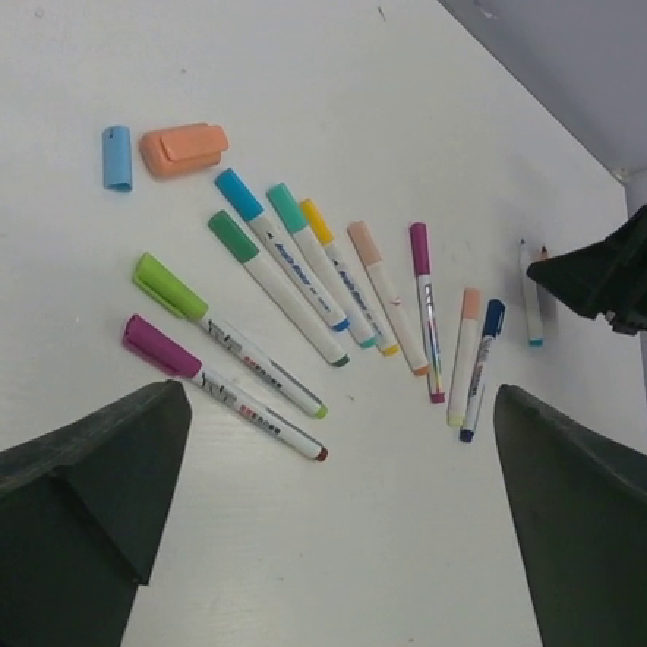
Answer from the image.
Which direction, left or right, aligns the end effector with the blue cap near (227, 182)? left
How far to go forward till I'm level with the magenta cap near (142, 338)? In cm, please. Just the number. 8.4
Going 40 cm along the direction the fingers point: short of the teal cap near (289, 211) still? No
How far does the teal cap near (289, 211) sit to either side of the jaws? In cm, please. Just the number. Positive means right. -3.9
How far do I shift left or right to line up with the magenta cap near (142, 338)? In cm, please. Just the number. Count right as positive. -9.7
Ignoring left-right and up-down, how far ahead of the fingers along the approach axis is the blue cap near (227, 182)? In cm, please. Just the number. 18.7
